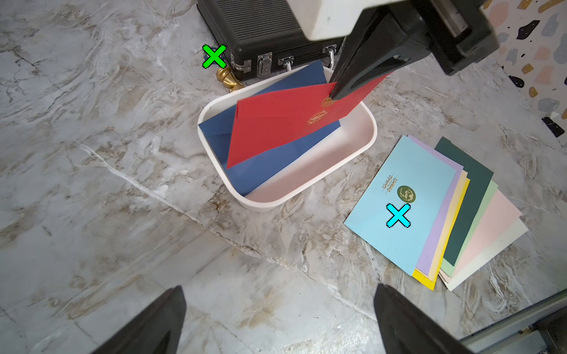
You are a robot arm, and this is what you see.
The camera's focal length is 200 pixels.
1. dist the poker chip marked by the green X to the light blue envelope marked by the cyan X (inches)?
It's about 16.6 in.
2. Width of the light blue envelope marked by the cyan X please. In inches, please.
Best guess: 4.6 in.
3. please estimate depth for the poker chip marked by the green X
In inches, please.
The camera is 14.7 in from the poker chip marked by the green X.
